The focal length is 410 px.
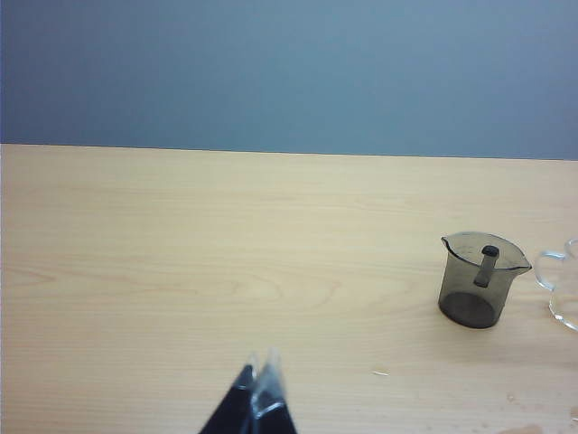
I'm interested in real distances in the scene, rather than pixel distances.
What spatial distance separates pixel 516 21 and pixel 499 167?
0.734 feet

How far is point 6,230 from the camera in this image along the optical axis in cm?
46.0

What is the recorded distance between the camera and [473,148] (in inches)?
28.30

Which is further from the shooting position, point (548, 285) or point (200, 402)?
point (548, 285)

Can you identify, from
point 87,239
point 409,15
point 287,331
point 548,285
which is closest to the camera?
point 287,331

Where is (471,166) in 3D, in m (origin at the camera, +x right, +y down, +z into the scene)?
(0.291, -0.085, 0.684)

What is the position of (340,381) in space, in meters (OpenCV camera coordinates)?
(0.031, 0.115, 0.290)

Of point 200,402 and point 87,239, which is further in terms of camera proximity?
point 87,239

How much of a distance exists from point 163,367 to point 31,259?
0.216 metres

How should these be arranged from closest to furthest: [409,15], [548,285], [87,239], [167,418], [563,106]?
[167,418] → [548,285] → [87,239] → [409,15] → [563,106]

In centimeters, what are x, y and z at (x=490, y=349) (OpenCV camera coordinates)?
(15.1, 10.2, 32.1)

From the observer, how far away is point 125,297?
365 millimetres

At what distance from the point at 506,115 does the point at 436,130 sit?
115mm

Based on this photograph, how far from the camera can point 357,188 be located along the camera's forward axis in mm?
593

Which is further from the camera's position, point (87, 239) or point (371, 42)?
point (371, 42)

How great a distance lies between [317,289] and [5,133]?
2.132 ft

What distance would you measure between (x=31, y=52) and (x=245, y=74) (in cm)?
33.8

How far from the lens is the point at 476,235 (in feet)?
1.174

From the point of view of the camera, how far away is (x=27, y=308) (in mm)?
348

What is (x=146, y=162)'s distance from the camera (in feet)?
2.156

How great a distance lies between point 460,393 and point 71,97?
2.303 feet

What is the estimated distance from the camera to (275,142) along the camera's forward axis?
71.4 centimetres

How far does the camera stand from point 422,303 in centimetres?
36.7
